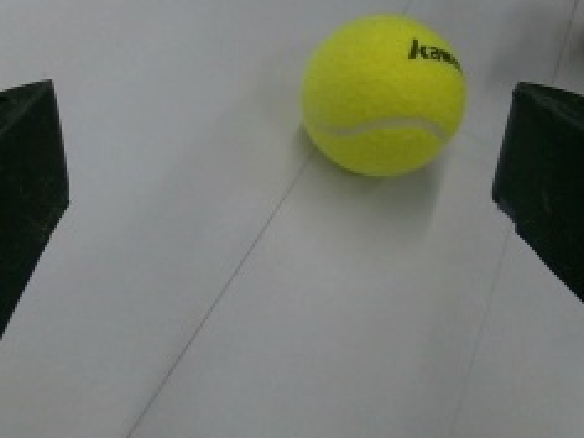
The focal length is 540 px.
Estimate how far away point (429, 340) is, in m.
0.202
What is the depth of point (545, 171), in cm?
8.2
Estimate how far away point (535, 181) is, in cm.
8.5
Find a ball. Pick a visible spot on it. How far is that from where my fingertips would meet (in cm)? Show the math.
Where the fingertips would meet: at (270, 135), depth ≈ 10.8 cm
Ball: at (384, 97), depth ≈ 19.4 cm
Ahead = object depth − fingertip depth = 19.4 − 10.8 = 8.6 cm
Right of the fingertips ≈ 4.5 cm
Down from the fingertips ≈ -1.7 cm
Total distance = √(ahead² + right² + down²) = √(8.6² + 4.5² + (-1.7)²) = 9.9 cm
